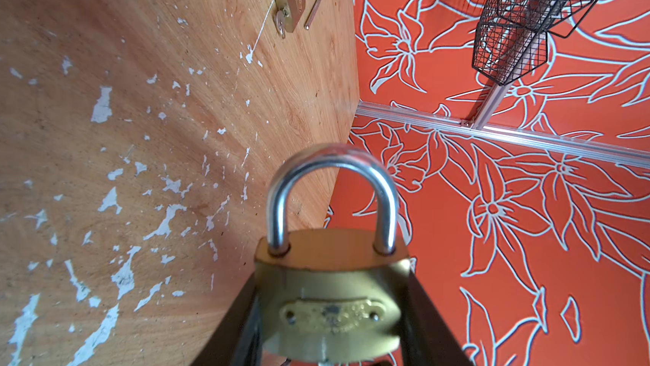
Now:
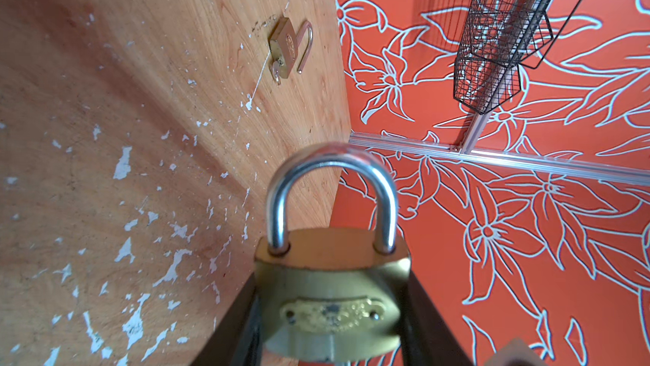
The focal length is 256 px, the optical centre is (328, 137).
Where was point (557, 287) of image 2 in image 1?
[558, 266]
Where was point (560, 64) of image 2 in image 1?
[594, 34]
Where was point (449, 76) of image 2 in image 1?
[469, 44]
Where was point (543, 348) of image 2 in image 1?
[537, 322]
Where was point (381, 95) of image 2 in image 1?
[392, 63]
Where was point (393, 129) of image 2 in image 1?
[404, 101]
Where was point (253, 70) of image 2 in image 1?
[254, 18]
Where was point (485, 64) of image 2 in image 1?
[509, 31]
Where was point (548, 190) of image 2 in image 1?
[560, 171]
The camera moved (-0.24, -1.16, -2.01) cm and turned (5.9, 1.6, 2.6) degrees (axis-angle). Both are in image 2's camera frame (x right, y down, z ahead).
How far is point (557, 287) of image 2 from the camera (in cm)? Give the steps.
Match in image 1: (558, 266)
Lens distortion: small, but non-square pixels can throw off triangulation
Depth by eye ~ 65.6 cm
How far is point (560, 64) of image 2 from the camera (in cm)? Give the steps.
Match in image 1: (594, 34)
Lens distortion: small, but non-square pixels can throw off triangulation
Depth by eye ~ 56.5 cm
